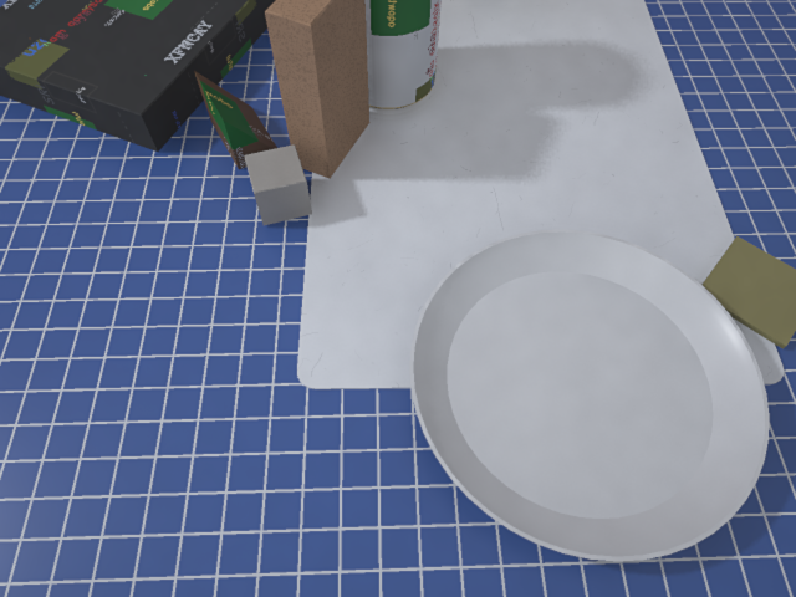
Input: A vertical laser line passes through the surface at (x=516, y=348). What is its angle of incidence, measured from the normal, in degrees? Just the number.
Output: 0
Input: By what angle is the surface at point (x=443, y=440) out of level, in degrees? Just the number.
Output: 39
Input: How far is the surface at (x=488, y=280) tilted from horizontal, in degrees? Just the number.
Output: 35
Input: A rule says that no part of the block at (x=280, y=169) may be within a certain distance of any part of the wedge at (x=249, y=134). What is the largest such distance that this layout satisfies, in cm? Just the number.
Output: 2
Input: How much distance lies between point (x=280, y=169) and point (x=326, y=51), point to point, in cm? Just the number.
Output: 7
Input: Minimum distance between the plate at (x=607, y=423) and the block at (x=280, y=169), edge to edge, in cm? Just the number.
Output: 9
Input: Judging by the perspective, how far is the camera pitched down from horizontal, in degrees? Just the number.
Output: 59
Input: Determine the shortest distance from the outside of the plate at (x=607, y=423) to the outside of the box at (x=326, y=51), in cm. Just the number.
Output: 11
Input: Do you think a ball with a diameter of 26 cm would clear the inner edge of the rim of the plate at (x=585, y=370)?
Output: No.
